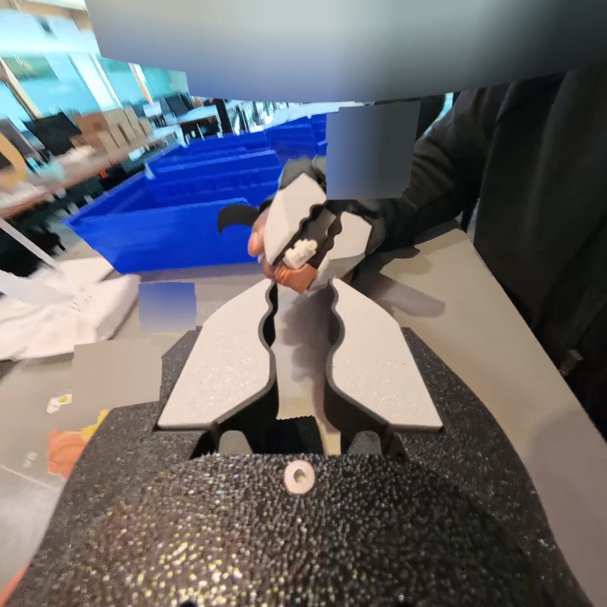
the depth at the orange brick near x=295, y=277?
roughly 0.136 metres

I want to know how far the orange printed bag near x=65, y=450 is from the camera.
roughly 0.185 metres

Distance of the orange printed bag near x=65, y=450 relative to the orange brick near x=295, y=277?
roughly 0.212 metres

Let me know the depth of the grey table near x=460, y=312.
roughly 0.263 metres

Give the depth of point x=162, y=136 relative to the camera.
roughly 2.498 metres

